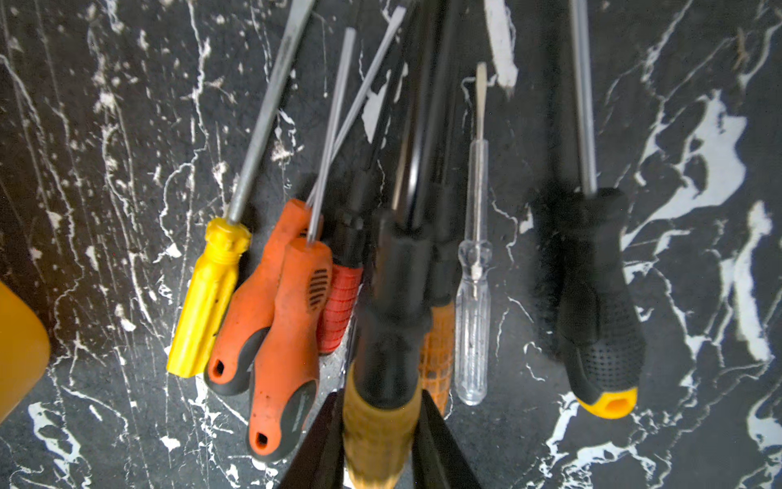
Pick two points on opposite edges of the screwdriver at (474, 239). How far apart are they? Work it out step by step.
True size ≈ 13.0 cm
Endpoints: (469, 405), (480, 63)
Apparent size = √((480 − 469)² + (405 − 63)²) = 342 px
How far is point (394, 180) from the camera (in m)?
0.110
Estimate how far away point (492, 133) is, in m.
0.103
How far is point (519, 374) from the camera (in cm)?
13.5
